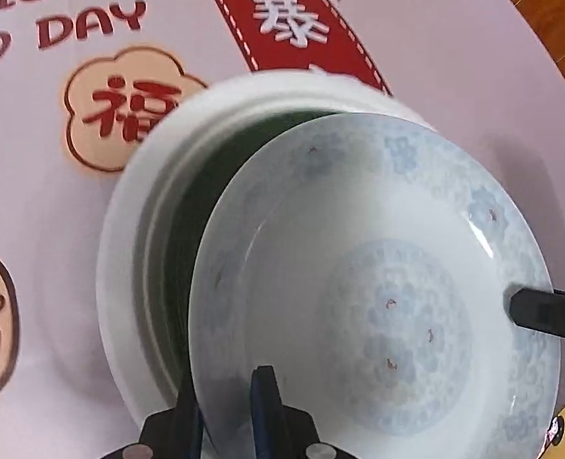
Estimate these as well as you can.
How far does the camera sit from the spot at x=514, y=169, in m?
~0.281m

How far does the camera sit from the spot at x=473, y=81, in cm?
~30.4cm

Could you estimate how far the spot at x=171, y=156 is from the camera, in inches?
~6.2in

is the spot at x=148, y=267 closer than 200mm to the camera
Yes

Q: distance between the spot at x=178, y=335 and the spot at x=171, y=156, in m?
~0.075m

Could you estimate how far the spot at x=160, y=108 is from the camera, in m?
~0.185m

